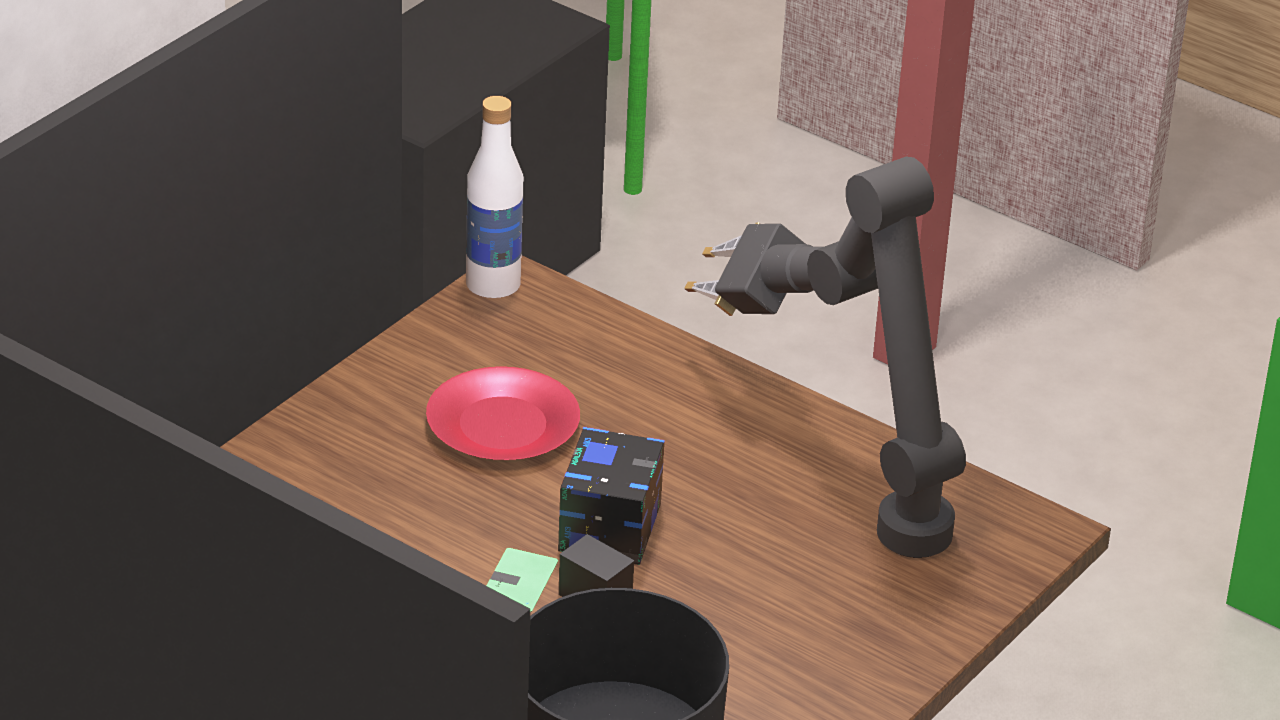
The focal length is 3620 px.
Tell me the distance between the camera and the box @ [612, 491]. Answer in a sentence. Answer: The box @ [612, 491] sits about 355 centimeters away.
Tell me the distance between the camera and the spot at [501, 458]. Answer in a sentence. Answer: The spot at [501, 458] sits about 369 centimeters away.
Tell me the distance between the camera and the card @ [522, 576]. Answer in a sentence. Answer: The card @ [522, 576] sits about 357 centimeters away.
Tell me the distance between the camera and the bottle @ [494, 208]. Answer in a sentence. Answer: The bottle @ [494, 208] sits about 388 centimeters away.
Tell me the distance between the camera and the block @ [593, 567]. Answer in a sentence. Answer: The block @ [593, 567] sits about 350 centimeters away.
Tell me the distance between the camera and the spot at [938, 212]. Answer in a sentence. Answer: The spot at [938, 212] sits about 497 centimeters away.
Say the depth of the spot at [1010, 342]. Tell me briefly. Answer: Depth: 516 centimeters.
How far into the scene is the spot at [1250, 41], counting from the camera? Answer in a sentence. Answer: It's about 564 centimeters away.
